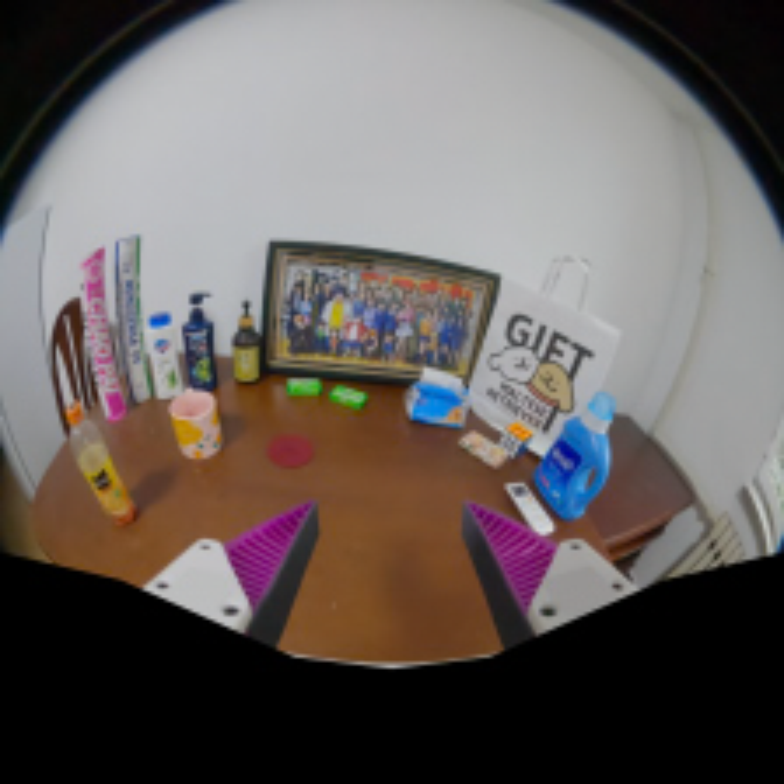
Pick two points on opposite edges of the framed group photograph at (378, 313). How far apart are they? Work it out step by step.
Real size ≈ 33.4 cm
Edge pixels: (372, 378), (385, 253)
Apparent size = √((385 - 372)² + (378 - 253)²) = 126 px
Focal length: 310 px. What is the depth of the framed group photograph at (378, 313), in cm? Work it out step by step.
Depth = focal length · real size / apparent size = 310 · 33.4 / 126 = 82.2 cm
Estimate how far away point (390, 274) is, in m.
0.75
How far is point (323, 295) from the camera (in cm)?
74.1
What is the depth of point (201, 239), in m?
0.65
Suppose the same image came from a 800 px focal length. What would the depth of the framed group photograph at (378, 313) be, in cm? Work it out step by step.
Depth = focal length · real size / apparent size = 800 · 33.4 / 126 = 212.1 cm
